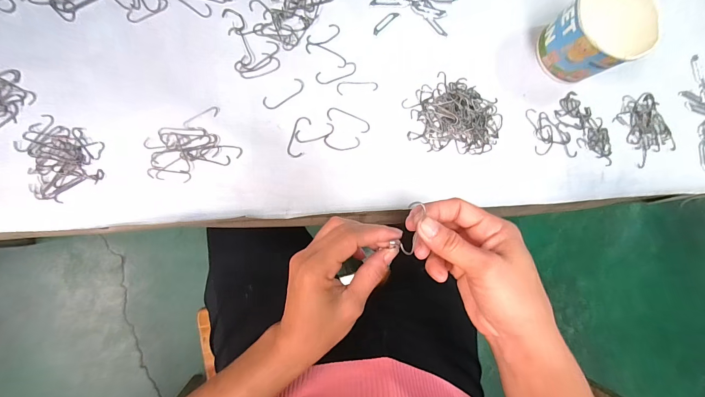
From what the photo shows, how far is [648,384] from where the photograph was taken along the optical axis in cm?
128.0

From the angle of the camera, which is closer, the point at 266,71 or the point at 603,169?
the point at 266,71

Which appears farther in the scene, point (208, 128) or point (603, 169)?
point (603, 169)

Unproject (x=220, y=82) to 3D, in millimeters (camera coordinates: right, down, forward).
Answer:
(-137, -120, 333)

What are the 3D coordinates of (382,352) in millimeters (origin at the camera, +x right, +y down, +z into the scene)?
(30, 154, 321)

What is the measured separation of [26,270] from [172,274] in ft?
1.419

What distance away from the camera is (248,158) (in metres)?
0.328

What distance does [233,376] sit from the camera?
25.4 cm

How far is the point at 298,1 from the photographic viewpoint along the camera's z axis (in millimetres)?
350

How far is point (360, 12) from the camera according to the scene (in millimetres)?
362

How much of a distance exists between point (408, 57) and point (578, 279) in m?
1.190

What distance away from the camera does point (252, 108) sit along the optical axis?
0.335 metres

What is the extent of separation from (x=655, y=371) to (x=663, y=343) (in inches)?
4.79

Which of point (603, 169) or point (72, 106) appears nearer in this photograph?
point (72, 106)

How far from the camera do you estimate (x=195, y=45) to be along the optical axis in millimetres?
332

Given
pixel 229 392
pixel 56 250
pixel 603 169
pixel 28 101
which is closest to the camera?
pixel 229 392

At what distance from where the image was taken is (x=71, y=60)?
0.314 meters

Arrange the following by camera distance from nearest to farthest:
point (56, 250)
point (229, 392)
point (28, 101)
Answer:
point (229, 392) → point (28, 101) → point (56, 250)

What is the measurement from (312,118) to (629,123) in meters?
0.389

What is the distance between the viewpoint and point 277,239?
390 millimetres

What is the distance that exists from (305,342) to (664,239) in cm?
176.4

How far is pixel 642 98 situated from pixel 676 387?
60.94 inches

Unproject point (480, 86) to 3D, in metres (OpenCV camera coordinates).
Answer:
(0.149, -0.131, 0.372)
